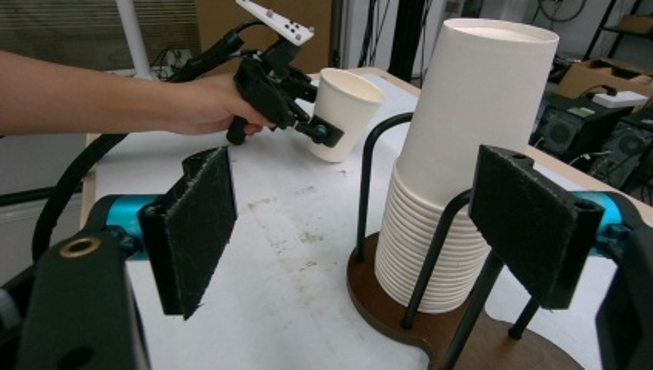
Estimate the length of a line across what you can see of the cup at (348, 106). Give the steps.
True span ≈ 10.9 cm
Edge pixels: (338, 161), (354, 75)
Span in pixels = √((354 - 338)² + (161 - 75)²) = 87 px
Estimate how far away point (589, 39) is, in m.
3.006
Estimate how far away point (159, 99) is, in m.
0.340
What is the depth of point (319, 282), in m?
0.271
